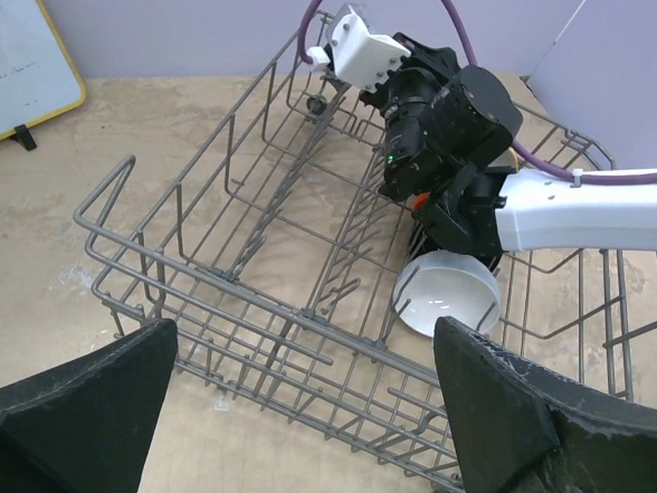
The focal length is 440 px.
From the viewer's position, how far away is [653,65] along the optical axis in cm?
75.8

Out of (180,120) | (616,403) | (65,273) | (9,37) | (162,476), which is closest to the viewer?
(616,403)

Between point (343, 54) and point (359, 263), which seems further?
point (359, 263)

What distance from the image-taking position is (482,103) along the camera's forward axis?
330mm

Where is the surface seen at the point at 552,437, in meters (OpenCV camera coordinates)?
(0.037, 0.032, 0.071)

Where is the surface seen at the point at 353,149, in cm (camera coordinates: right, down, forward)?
(4.0, -15.6, 70.3)

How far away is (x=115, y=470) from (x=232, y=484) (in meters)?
0.35

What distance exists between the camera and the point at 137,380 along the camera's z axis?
0.12 meters

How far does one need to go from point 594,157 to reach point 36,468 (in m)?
1.00

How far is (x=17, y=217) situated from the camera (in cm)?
50.4

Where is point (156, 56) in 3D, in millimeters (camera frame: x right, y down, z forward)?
(-264, -292, 668)

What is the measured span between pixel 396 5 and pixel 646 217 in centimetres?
59.0

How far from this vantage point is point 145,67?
2.218 feet

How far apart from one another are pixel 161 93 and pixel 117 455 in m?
0.67

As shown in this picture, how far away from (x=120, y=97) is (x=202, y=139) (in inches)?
5.57

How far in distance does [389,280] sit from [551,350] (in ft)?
0.79

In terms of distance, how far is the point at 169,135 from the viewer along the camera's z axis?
0.63m

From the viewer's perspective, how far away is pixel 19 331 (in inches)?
17.23

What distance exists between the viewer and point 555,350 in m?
0.58

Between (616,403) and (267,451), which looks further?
(267,451)

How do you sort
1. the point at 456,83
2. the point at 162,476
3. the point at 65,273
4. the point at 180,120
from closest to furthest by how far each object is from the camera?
the point at 456,83
the point at 162,476
the point at 65,273
the point at 180,120

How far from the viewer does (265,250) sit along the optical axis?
560 millimetres

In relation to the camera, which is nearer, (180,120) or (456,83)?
(456,83)
